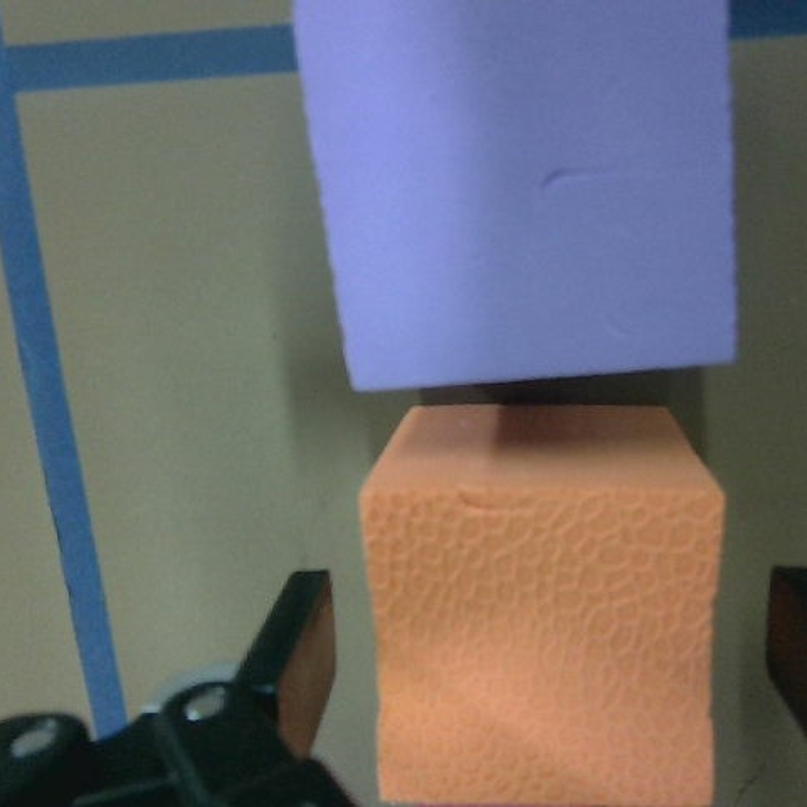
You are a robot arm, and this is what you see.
Query: my fingertips and the orange block seen at (542, 538): how far apart?
Result: 31 mm
Query: Find the distance between the purple block seen at (523, 155) and the camera.
Result: 115 mm
Query: how do i move the hand so it points straight at the purple block seen at (523, 155), left/right and up/down
Result: left 7 mm, up 82 mm
